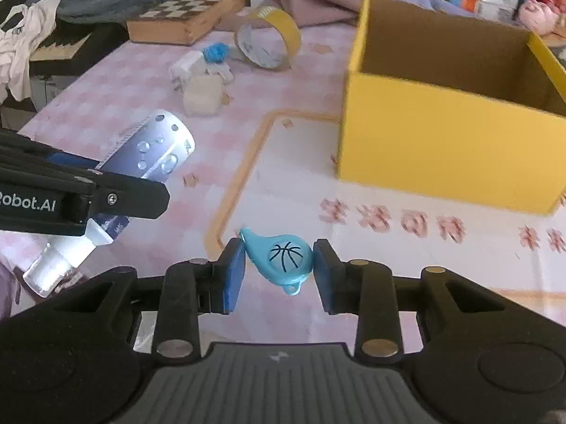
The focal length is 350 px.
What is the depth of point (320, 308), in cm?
25.3
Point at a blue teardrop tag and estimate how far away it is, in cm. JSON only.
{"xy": [282, 258], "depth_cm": 14.6}
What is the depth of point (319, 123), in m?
0.405
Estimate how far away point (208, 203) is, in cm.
32.4
